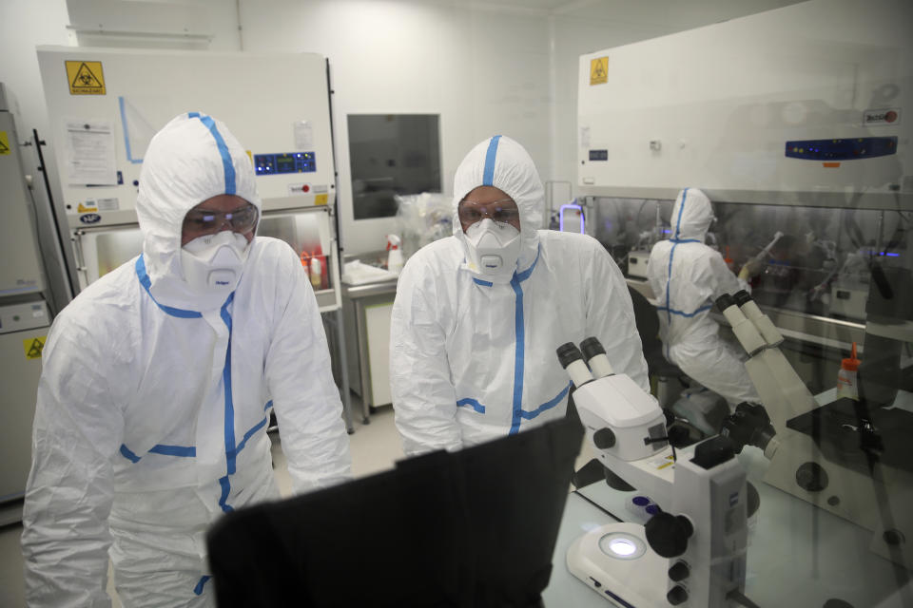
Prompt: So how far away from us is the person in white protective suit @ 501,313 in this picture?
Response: 69 in

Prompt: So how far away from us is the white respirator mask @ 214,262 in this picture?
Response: 54 in

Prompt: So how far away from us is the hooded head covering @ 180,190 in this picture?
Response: 54 in

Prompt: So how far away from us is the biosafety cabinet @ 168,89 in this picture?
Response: 115 in

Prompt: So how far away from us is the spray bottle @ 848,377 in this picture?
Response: 80 in

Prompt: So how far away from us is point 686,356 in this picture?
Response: 122 in

